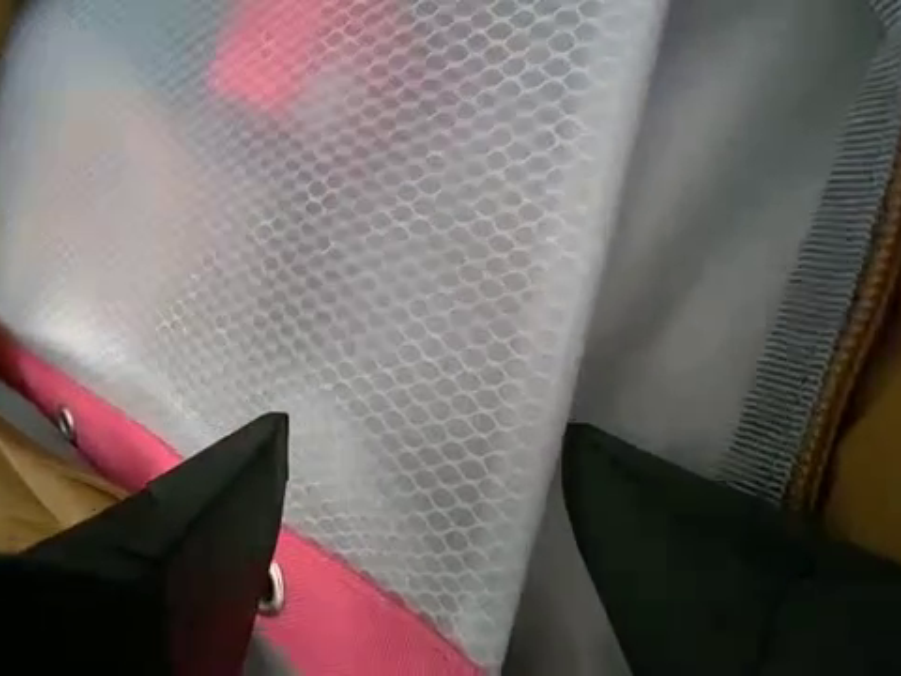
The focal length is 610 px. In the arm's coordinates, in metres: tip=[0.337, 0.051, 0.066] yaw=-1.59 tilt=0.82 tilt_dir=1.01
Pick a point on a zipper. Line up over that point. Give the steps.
Zipper: at (885, 260)
Going straight down, the gripper lands at: (443, 446)
Gap right in the image ~ 0.063 m
Gap up in the image ~ 0.029 m
Image right, in the arm's axes = (cos(yaw), sin(yaw)) = (cos(-1.59), sin(-1.59)) = (-0.019, -1.000)
Image up, in the arm's axes = (-sin(yaw), cos(yaw)) = (1.000, -0.019)
Move = gap right * image right + gap up * image up = 0.063 * (-0.019, -1.000) + 0.029 * (1.000, -0.019) = (0.028, -0.064) m
Goal = tip + move = (0.337, 0.051) + (0.028, -0.064) = (0.365, -0.013) m
Distance to move = sqrt(0.028**2 + (-0.064)**2) = 0.070 m
Lined up to begin with (within 0.02 m)? 0.070 >= 0.02, so no
